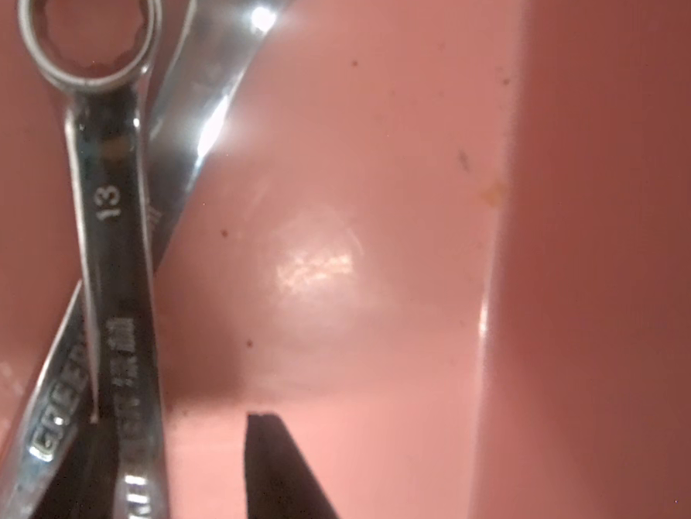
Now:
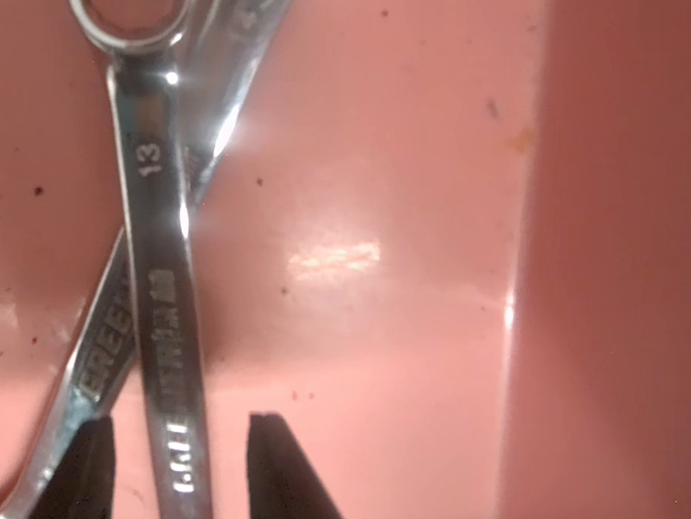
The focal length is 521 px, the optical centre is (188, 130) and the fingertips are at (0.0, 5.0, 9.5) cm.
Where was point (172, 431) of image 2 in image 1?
[130, 483]
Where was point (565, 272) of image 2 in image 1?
[536, 330]
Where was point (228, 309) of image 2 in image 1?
[190, 361]
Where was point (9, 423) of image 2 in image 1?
out of view
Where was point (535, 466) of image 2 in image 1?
out of view
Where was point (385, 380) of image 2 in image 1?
[353, 435]
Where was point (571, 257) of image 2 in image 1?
[542, 316]
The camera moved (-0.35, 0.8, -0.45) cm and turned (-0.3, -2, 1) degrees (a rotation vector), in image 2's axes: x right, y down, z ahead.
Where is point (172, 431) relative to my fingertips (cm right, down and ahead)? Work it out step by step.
Match in image 1: (130, 483)
Lens distortion: small
Corrected for the turn = (130, 483) rotated by (0.3, 2, -1) degrees = (155, 479)
Disparity in y = 479 - 431 = 48 px
Pixels from centre = 479 - 130 = 349 px
Depth = (focal length * move down - pixels from centre * move ahead) / disparity = (521 * 0.8 - 349 * (-0.45)) / 48 = (416.8 - (-157.05)) / 48 = 573.85 / 48 = 12.0 cm
Right of the camera: about -0.4 cm
Down from the camera: about 6.5 cm
Offset = (right, down, depth) - fingertips = (-0.4, 6.5, 12.0) - (0.0, 5.0, 9.5) = (-0.4, 1.5, 2.5) cm
Between the fingers? no
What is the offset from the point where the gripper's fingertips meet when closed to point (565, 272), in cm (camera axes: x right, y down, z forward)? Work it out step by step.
Match in image 1: (536, 330)
Lens distortion: small
Corrected for the turn = (536, 330) rotated by (0.3, 2, -1) degrees = (566, 325)
Disparity in y = 325 - 272 = 53 px
Pixels from centre = 325 - 130 = 195 px
Depth = (focal length * move down - pixels from centre * move ahead) / disparity = (521 * 0.8 - 195 * (-0.45)) / 53 = (416.8 - (-87.75)) / 53 = 504.55 / 53 = 9.5 cm
Right of the camera: about 6.9 cm
Down from the camera: about 2.4 cm
Offset = (right, down, depth) - fingertips = (6.9, 2.4, 9.5) - (0.0, 5.0, 9.5) = (6.9, -2.6, 0.0) cm
Between the fingers? no
